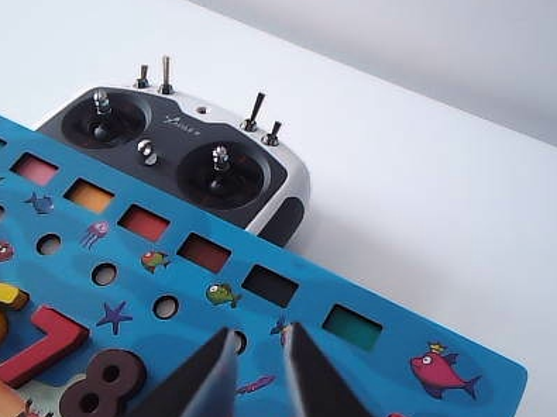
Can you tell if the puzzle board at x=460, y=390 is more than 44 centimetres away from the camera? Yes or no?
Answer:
No.
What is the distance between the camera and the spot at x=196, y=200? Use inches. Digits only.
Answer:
14.2
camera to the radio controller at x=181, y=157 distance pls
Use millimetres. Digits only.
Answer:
379
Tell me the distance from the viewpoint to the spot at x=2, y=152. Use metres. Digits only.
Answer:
0.370
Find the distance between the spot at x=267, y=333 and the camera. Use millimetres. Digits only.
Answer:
297
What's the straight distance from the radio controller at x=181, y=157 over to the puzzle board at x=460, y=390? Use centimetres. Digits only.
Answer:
20.4
